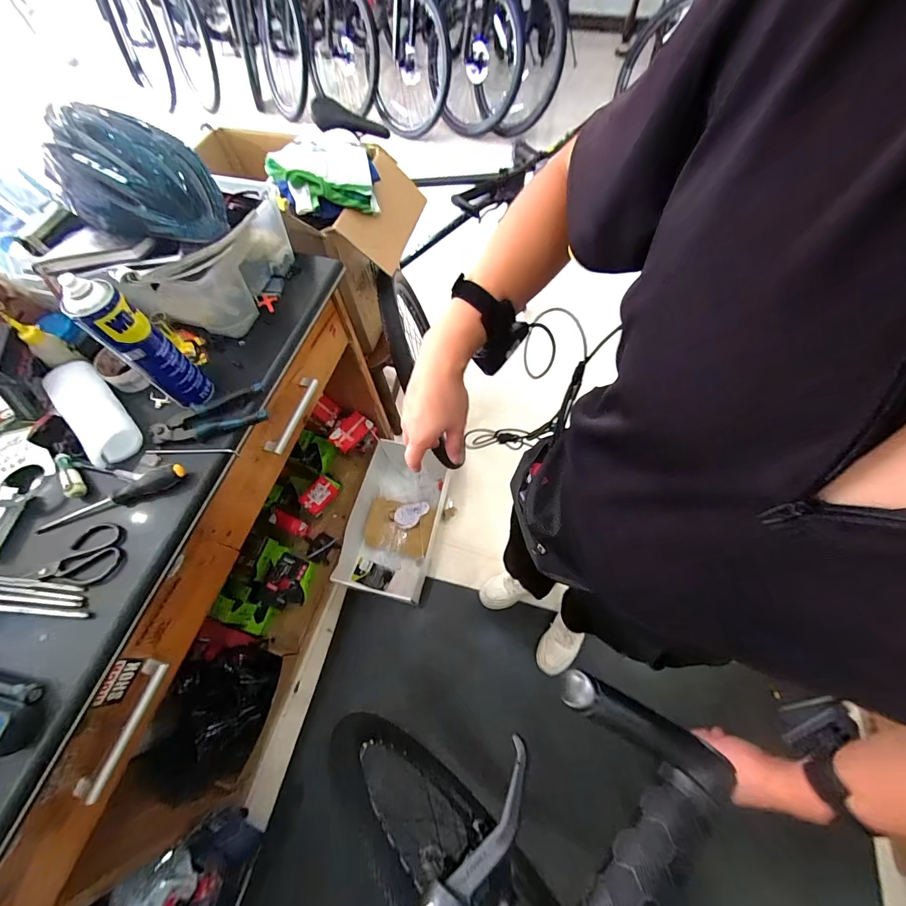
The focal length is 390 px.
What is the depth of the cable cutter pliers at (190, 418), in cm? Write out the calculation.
Edges: (149, 432), (263, 392)
Actual size across the line of sight ~ 20.1 cm
Apparent size = sqrt((263 - 149)**2 + (432 - 392)**2) = 121 px
Distance from the camera = focal length * actual size / apparent size = 390 * 20.1 / 121 = 64.8 cm
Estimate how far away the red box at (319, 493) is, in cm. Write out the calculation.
Edges: (333, 480), (305, 510)
Actual size across the line of sight ~ 14.2 cm
Apparent size = sqrt((333 - 305)**2 + (510 - 480)**2) = 41 px
Distance from the camera = focal length * actual size / apparent size = 390 * 14.2 / 41 = 135.1 cm
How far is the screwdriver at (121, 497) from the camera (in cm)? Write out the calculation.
Edges: (41, 533), (182, 464)
Actual size across the line of sight ~ 23.8 cm
Apparent size = sqrt((182 - 41)**2 + (533 - 464)**2) = 157 px
Distance from the camera = focal length * actual size / apparent size = 390 * 23.8 / 157 = 59.1 cm
